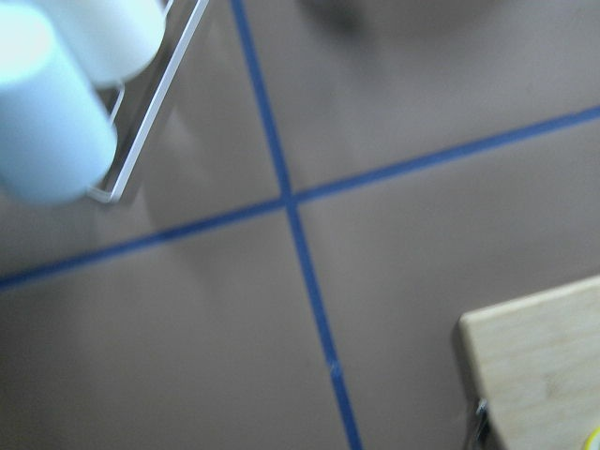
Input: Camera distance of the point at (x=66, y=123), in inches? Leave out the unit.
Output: 9.1
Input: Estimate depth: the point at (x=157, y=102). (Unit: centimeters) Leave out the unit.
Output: 34.3
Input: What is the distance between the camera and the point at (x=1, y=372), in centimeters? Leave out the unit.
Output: 34.3
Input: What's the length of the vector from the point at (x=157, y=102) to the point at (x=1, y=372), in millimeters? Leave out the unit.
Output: 247
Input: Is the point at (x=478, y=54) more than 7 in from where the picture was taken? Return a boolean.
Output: True
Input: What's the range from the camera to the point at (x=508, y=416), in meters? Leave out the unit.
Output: 0.319
